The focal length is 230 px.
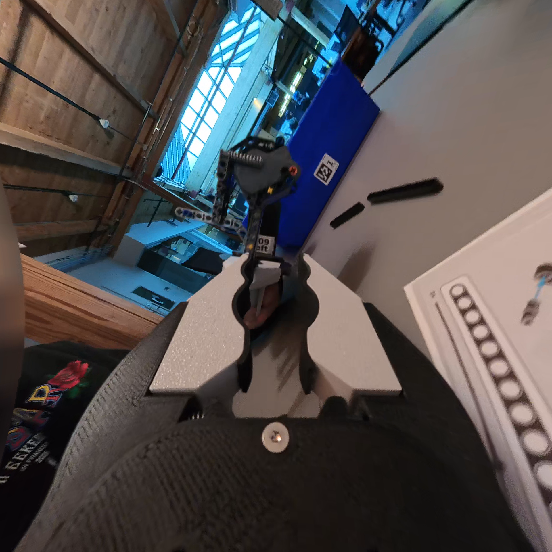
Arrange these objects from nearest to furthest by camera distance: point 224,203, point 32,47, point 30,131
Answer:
1. point 224,203
2. point 32,47
3. point 30,131

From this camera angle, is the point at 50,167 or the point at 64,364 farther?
the point at 50,167

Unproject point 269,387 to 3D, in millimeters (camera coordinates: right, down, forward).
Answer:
(-6, 115, 239)

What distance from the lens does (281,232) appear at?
0.373 m

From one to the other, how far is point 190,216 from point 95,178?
5.141 metres

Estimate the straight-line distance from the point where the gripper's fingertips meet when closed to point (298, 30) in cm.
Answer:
657.6

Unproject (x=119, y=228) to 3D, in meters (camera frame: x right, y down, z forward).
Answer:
(-3.276, -1.000, 4.837)

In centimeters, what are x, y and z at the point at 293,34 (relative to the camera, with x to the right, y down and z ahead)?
(36.8, -502.1, 482.3)

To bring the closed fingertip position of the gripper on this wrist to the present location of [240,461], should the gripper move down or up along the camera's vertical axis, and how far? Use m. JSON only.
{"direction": "down", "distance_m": 0.051}

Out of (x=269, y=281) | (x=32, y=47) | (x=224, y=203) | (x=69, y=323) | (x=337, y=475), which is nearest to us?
(x=337, y=475)

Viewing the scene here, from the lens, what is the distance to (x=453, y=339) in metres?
0.105

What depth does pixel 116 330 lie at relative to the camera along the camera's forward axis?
772 millimetres

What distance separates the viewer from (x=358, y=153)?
0.377m

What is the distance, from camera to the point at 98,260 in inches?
181.80

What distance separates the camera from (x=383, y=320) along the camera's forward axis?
0.280 ft

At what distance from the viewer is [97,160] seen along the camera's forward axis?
3.573 m

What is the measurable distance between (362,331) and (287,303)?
23.6 centimetres

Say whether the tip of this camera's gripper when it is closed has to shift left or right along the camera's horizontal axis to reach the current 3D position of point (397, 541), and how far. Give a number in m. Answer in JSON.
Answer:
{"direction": "right", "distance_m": 0.020}

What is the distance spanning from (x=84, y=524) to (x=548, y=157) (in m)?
0.202

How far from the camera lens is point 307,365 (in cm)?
7.1

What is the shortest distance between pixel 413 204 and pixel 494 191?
5.9 cm

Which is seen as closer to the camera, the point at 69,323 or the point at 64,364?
the point at 64,364

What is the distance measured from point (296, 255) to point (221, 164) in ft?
0.777

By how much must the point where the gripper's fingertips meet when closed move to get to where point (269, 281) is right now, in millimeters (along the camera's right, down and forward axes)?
(-6, 20, 77)

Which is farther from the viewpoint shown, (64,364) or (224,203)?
(64,364)

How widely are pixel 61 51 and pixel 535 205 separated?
431.0cm

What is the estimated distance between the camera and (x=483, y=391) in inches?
3.35
